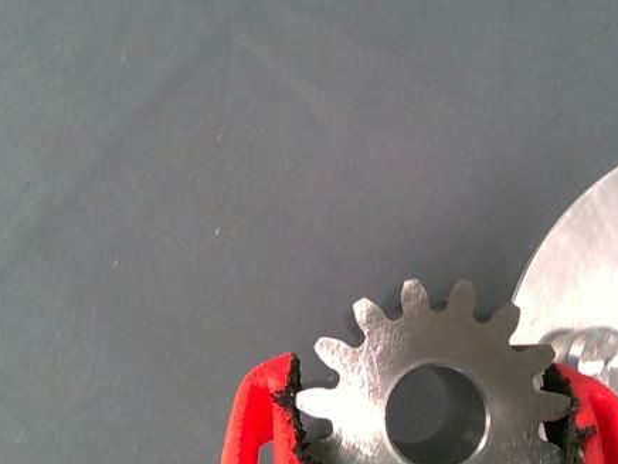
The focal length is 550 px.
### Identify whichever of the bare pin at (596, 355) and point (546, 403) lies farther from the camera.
the bare pin at (596, 355)

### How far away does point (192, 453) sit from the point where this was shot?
approx. 0.138 m

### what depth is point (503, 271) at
approx. 0.137 m

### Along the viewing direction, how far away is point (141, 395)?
approx. 0.144 m

